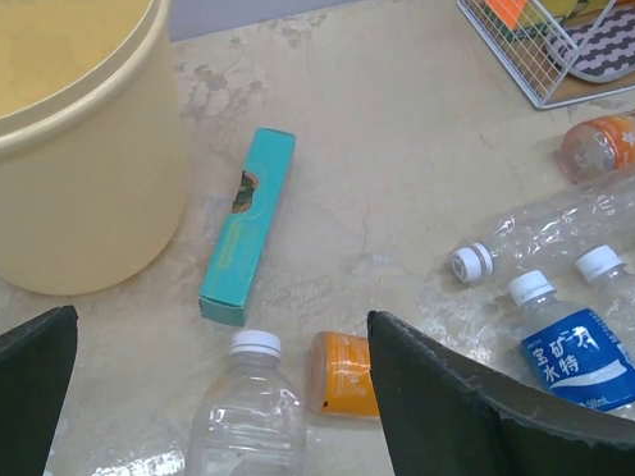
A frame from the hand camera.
Is the pale yellow bin at (x=1, y=68) more or less of a hazard to an arm working on the left side of the view than to one on the right?
more
Want the pale yellow bin at (x=1, y=68) closer to the image centre? Push it from which side, right or left?
left
